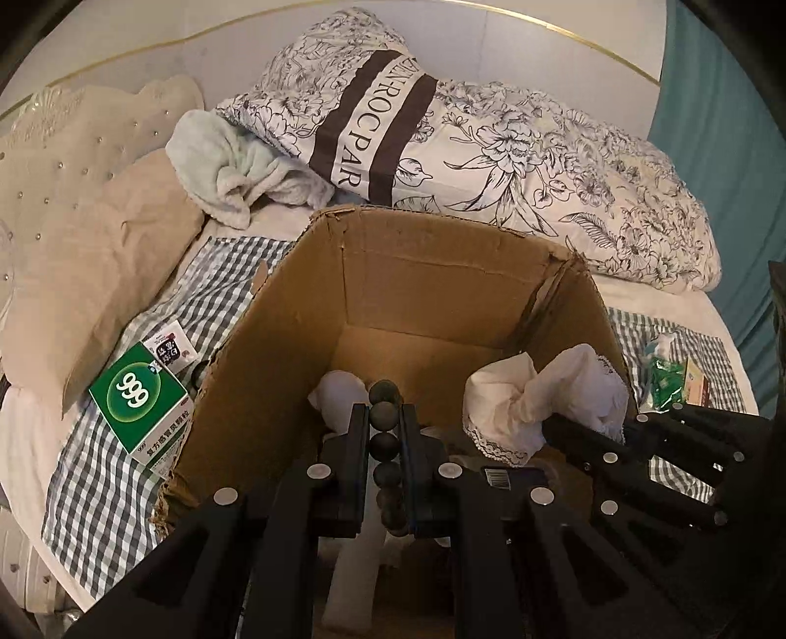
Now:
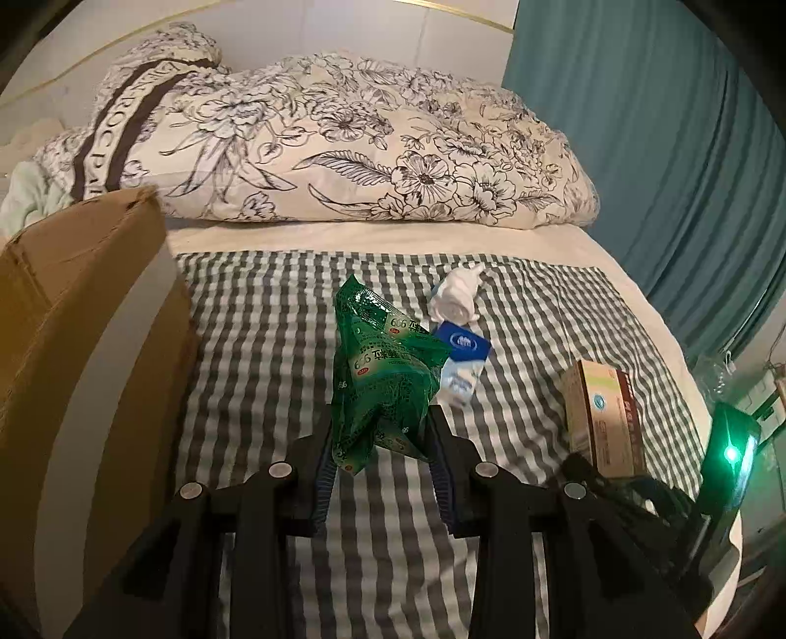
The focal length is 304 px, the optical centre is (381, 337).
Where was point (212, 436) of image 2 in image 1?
hidden
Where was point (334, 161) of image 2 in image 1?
[585, 222]
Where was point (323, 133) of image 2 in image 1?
[579, 194]
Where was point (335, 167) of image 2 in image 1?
[585, 228]
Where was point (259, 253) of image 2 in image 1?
hidden
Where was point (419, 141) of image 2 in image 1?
[631, 215]
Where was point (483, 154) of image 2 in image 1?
[663, 230]
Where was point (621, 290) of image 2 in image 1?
[729, 358]
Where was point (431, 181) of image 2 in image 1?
[637, 252]
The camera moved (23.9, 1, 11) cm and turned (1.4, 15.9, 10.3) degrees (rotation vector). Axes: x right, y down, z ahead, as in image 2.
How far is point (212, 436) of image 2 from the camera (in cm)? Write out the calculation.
Match in image 1: hidden, so can't triangulate
Depth by eye: about 19.1 cm
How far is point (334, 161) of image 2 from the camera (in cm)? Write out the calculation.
Match in image 1: (585, 222)
Lens distortion: too large to triangulate
Depth by eye: about 35.1 cm
